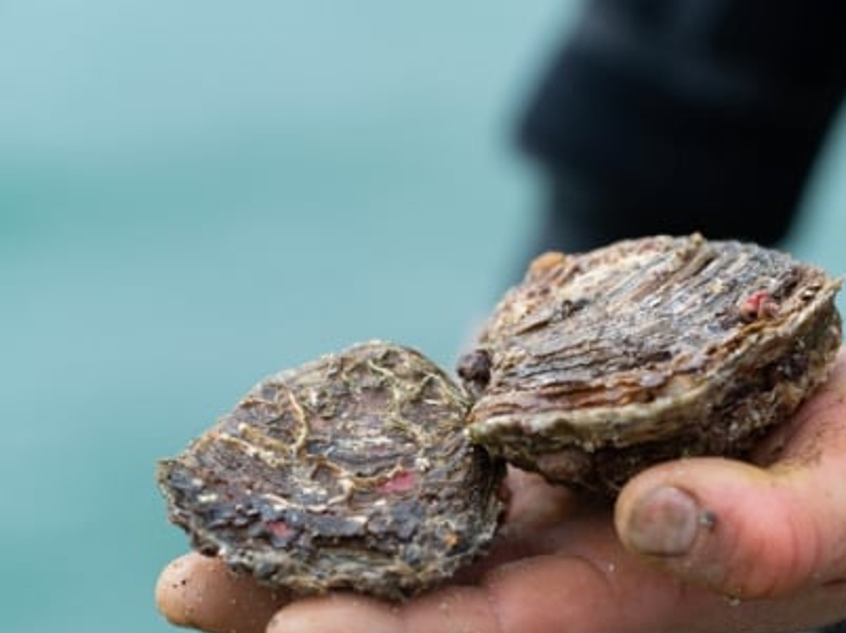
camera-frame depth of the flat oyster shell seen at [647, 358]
Approximately 594 mm
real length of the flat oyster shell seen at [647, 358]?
Approximately 83 mm
